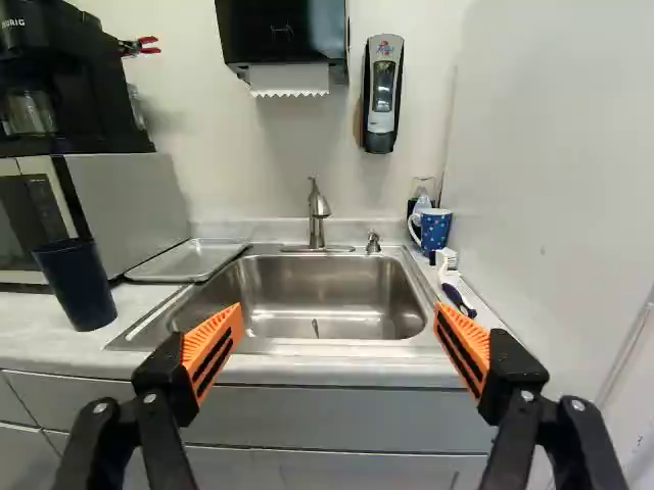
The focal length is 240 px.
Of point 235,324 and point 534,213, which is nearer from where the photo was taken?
point 235,324

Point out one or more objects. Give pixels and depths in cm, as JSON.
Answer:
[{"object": "dark cup", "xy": [75, 284], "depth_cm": 43.0}]

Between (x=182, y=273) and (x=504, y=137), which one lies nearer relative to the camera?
(x=504, y=137)

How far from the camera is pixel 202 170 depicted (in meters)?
0.89

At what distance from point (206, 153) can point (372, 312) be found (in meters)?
0.81

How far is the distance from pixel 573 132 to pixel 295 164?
0.74 m

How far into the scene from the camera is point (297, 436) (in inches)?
17.12

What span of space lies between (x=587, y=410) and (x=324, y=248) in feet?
2.51

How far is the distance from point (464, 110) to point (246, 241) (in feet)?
2.65

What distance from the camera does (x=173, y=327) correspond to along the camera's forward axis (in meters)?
0.50

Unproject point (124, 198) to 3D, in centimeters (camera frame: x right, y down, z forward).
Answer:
(-55.7, -15.0, 63.2)

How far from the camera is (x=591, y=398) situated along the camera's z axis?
290 mm

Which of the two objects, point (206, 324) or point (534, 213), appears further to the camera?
point (534, 213)

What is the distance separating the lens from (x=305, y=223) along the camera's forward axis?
0.92 meters

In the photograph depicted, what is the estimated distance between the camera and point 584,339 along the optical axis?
303 millimetres

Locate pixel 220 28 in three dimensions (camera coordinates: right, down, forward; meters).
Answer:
(-0.269, -0.527, 0.550)

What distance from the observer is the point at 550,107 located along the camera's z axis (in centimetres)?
36.1

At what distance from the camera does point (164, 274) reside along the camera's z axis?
684 mm
